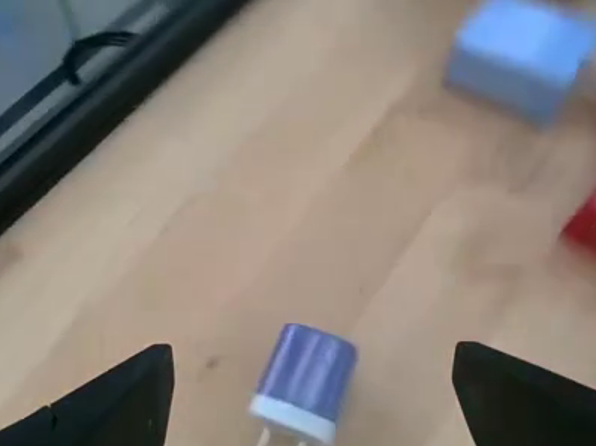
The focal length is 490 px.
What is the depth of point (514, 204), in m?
0.213
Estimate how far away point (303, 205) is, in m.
0.222
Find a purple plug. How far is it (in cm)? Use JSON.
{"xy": [306, 385], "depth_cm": 16.0}
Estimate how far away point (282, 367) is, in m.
0.163
